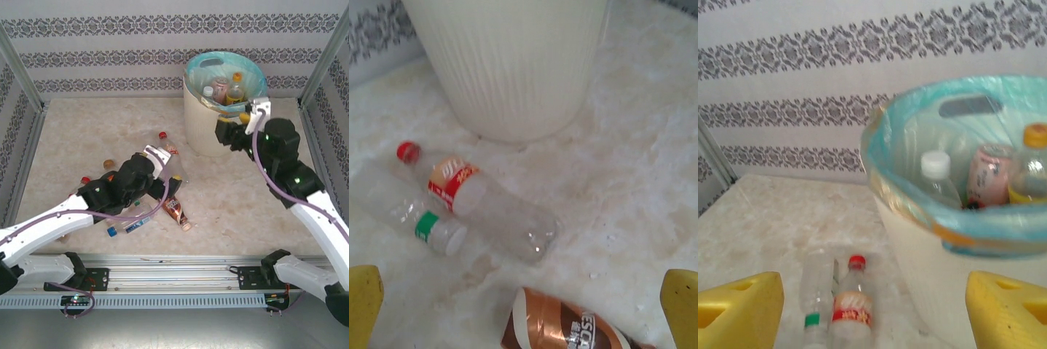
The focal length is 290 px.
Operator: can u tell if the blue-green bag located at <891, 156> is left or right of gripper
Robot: right
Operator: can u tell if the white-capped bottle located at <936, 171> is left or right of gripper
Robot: right
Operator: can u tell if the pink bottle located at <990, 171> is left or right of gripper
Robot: right
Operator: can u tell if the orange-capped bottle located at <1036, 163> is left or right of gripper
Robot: right
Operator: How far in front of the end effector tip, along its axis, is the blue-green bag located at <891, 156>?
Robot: 0.271 m
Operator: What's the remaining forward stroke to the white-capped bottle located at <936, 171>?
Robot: 0.211 m
